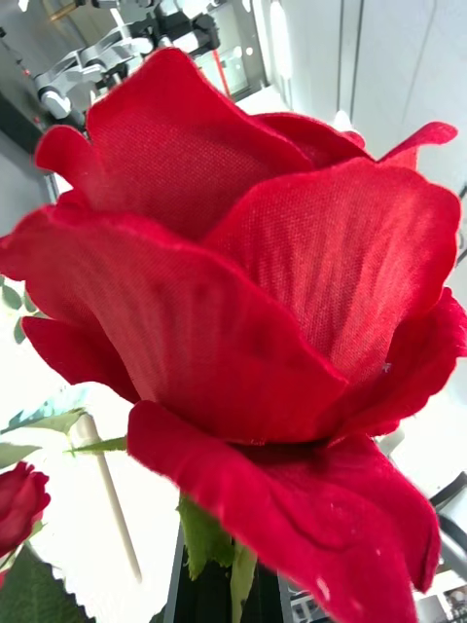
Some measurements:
1. Let me know the depth of pixel 17,400.
0.49 m
2. How far is it from pixel 100,533 over to pixel 406,42?
3.82 m
3. closer to camera: pixel 406,42 or pixel 81,54?
pixel 81,54
